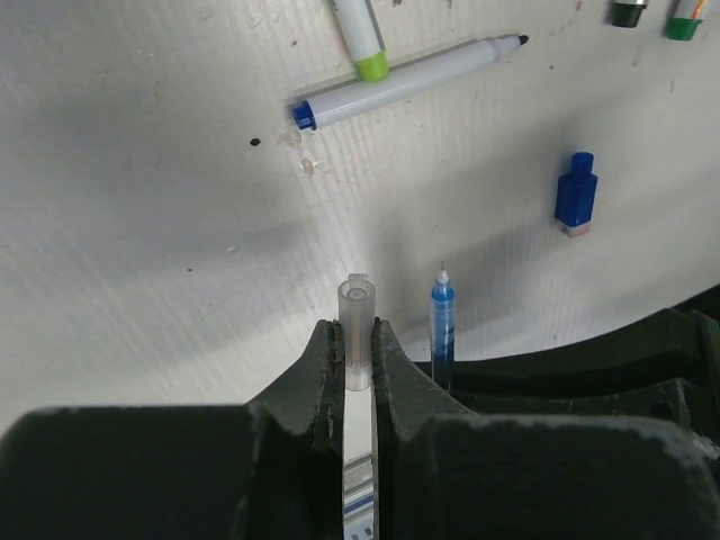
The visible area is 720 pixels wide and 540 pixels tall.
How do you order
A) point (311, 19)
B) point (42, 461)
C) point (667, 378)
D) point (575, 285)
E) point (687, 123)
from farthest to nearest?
point (575, 285)
point (687, 123)
point (667, 378)
point (311, 19)
point (42, 461)

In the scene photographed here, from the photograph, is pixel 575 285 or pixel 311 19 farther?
pixel 575 285

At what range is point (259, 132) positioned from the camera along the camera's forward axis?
0.474ft

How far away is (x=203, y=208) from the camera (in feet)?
0.50

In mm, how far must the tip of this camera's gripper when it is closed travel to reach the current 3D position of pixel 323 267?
43

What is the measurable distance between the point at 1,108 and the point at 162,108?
0.04 m

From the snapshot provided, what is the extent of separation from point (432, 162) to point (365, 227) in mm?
37

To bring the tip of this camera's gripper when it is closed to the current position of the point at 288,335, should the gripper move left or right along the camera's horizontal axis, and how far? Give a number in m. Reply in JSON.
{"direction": "left", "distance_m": 0.032}

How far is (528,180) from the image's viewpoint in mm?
197

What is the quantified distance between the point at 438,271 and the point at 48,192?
6.05 inches

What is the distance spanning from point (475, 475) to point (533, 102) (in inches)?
7.02

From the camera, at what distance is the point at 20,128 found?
12.1 cm

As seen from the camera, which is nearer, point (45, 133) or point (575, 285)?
point (45, 133)

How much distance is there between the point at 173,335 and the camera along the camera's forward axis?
0.18 m

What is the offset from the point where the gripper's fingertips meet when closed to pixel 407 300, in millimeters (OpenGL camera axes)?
(23, 5, -64)

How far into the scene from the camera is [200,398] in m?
0.20

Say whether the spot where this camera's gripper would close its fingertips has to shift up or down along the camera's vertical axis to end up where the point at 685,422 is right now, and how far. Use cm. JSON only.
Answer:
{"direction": "down", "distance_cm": 2.6}

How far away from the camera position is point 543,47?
6.44 inches

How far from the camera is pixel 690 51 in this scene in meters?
0.19

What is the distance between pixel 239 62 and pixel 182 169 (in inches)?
1.50

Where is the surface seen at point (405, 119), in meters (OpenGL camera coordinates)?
(0.016, 0.056, -0.160)

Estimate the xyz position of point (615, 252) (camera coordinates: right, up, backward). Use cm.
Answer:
(14.7, 1.3, -25.2)

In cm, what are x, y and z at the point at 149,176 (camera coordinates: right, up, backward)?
(-6.8, 3.1, -14.0)

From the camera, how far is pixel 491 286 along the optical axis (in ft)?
0.75

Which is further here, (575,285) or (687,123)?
(575,285)

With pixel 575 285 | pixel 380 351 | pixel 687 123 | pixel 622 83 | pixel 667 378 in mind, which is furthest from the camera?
pixel 575 285
